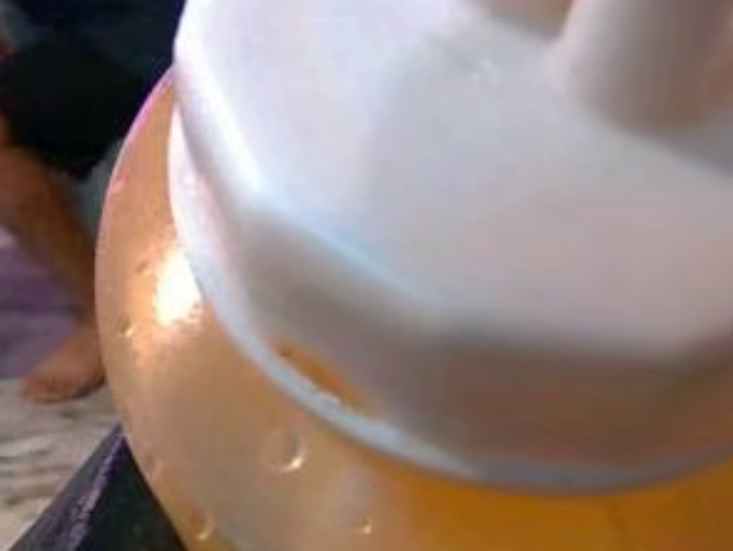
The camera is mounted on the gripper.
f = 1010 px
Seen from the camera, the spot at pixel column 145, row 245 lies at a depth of 60 millimetres.
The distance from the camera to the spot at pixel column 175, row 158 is 59 millimetres.
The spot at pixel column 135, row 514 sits 65 millimetres from the camera.
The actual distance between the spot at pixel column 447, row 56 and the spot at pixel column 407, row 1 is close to 4 millimetres.
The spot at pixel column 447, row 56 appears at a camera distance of 53 millimetres.
